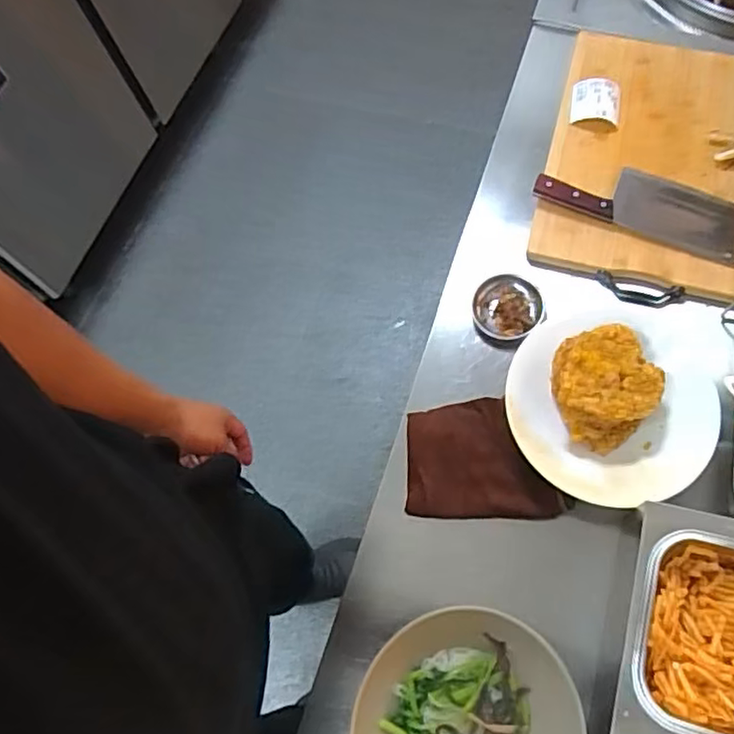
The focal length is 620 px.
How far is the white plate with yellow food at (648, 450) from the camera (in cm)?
70.1
